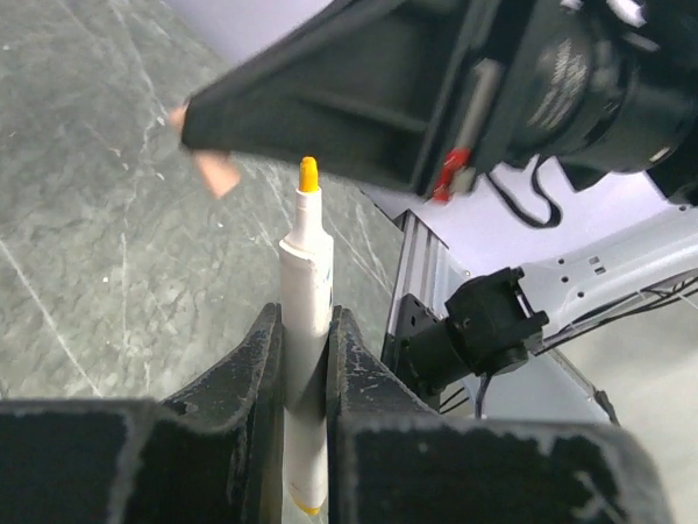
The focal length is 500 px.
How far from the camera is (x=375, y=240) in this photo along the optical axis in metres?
0.655

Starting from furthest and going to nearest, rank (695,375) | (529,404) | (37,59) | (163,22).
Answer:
(695,375) > (529,404) > (163,22) > (37,59)

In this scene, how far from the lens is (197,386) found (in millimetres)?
87

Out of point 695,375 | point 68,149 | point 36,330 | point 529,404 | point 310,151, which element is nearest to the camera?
point 310,151

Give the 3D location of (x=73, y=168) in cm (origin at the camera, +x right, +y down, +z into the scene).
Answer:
(-21.1, -7.2, 37.6)

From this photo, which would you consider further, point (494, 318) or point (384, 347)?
point (384, 347)

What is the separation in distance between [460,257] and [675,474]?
916 mm

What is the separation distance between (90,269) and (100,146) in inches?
4.90

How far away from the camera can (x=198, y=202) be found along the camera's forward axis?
456 millimetres

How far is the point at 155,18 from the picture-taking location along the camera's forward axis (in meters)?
0.573

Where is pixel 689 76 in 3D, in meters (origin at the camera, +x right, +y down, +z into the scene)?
(0.141, -0.077, 0.210)

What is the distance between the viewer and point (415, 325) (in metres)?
0.586

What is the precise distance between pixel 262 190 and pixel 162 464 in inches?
20.33

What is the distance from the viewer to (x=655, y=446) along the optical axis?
3.900 feet

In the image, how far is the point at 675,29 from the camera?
18.5cm

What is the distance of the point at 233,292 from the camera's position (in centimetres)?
42.6

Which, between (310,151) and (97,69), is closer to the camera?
(310,151)

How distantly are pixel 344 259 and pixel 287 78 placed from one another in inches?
16.71

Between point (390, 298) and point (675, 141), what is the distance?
404mm

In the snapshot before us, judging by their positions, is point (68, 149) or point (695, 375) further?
point (695, 375)

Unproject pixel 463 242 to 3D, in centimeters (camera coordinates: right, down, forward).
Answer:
(17.9, -3.0, 79.1)

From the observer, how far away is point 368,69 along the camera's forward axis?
0.167m

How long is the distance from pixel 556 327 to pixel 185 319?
32.1 cm
